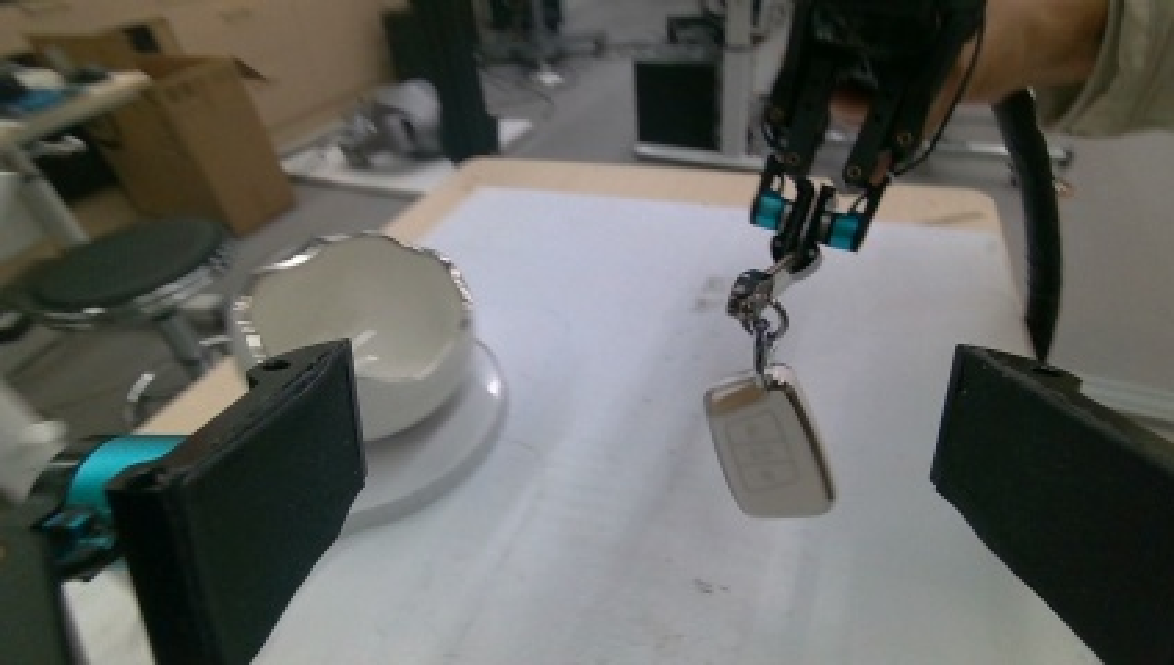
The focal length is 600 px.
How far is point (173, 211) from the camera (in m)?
2.130
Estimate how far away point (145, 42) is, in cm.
202.4
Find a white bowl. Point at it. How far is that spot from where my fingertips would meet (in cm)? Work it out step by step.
Where the fingertips would meet: pixel (638, 372), depth ≈ 11.4 cm
White bowl: pixel (369, 289), depth ≈ 39.5 cm
Ahead = object depth − fingertip depth = 39.5 − 11.4 = 28.1 cm
Right of the fingertips ≈ -15.3 cm
Down from the fingertips ≈ -3.6 cm
Total distance = √(ahead² + right² + down²) = √(28.1² + (-15.3)² + (-3.6)²) = 32.2 cm
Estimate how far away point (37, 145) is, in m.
1.522
